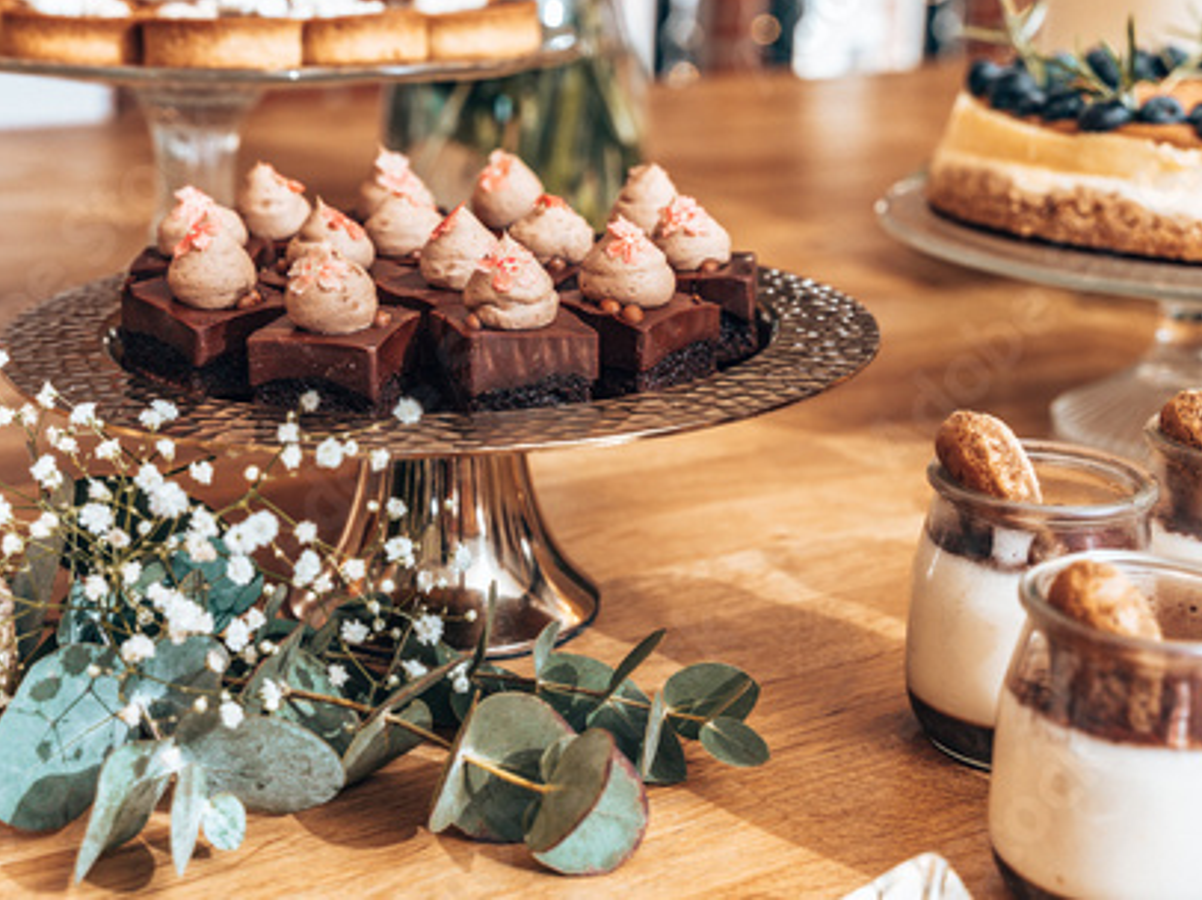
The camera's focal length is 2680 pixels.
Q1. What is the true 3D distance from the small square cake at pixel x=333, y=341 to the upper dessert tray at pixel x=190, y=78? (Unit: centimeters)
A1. about 33.5cm

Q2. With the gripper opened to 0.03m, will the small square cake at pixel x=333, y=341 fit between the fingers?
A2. no

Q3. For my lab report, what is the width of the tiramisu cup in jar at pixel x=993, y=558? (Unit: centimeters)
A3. about 6.4cm

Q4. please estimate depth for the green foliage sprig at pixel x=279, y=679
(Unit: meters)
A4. about 0.787m

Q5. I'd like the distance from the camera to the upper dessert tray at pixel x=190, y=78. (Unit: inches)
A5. about 44.7in

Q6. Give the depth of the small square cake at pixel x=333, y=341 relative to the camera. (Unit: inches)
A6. about 32.8in

